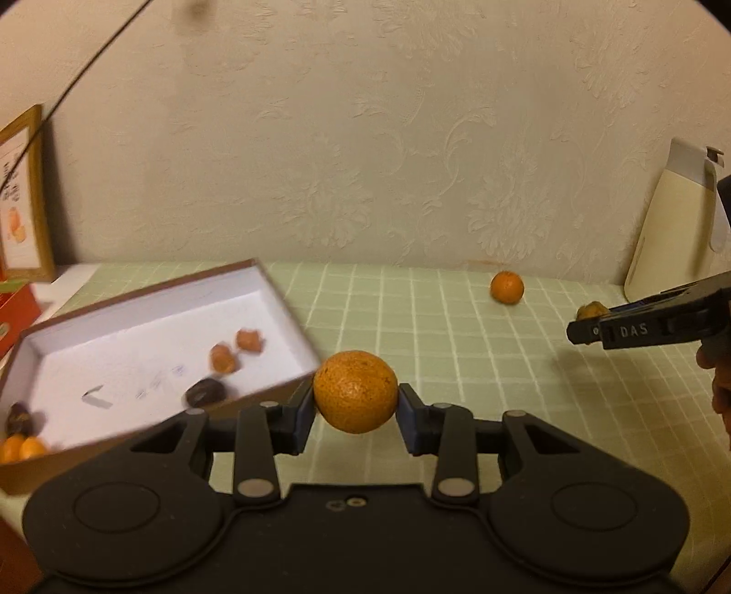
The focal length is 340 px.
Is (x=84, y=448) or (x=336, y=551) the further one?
(x=84, y=448)

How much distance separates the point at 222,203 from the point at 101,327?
0.814ft

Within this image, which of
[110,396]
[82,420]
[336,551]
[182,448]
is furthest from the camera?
[110,396]

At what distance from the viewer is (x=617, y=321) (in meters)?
0.16

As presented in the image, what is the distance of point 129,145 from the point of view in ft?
1.33

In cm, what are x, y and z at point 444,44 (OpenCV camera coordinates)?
(10.7, -33.1, 31.8)

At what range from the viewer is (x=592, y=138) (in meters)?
0.35

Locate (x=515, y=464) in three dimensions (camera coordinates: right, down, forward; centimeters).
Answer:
(4.0, 3.9, 7.4)

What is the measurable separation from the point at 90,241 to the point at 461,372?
2.212ft

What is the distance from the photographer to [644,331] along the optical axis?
0.15 meters

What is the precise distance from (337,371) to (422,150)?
14.25 inches

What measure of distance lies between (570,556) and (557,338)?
1.167 feet

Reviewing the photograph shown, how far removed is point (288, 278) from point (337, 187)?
139 millimetres

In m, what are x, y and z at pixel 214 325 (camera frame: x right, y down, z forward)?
(-0.158, 0.016, 0.352)

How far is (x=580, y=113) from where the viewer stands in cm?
33.8

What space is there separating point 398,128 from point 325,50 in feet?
0.47

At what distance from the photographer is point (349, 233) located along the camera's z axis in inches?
18.61

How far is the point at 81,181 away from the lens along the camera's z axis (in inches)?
17.15

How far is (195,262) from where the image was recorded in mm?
479

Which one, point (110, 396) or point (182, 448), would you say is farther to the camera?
point (110, 396)

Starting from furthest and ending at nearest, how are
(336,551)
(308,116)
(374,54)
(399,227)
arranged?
(399,227), (308,116), (374,54), (336,551)

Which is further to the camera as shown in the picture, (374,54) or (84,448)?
(374,54)

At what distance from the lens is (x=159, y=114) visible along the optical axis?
0.38 metres
